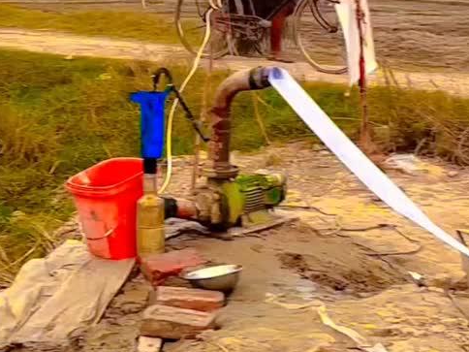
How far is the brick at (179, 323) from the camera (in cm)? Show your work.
Opposite edges: (141, 321), (218, 328)
Actual span ~ 24.1 cm
Span in the image = sqrt((218 - 141)**2 + (328 - 321)**2) = 77 px
Focal length ~ 1040 px
Depth = focal length * actual span / span in the image = 1040 * 24.1 / 77 = 325.5 cm
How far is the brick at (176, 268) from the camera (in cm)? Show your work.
Opposite edges: (141, 272), (208, 260)
Actual span ~ 23.0 cm
Span in the image = sqrt((208 - 141)**2 + (272 - 260)**2) = 68 px
Depth = focal length * actual span / span in the image = 1040 * 23.0 / 68 = 351.8 cm
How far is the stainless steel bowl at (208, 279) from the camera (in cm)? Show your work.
Opposite edges: (185, 273), (237, 283)
Actual span ~ 17.5 cm
Span in the image = sqrt((237 - 185)**2 + (283 - 273)**2) = 53 px
Depth = focal length * actual span / span in the image = 1040 * 17.5 / 53 = 343.4 cm
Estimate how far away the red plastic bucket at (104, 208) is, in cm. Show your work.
Opposite edges: (112, 158), (112, 261)
Actual span ~ 36.1 cm
Span in the image = 261 - 158 = 103 px
Depth = focal length * actual span / span in the image = 1040 * 36.1 / 103 = 364.5 cm
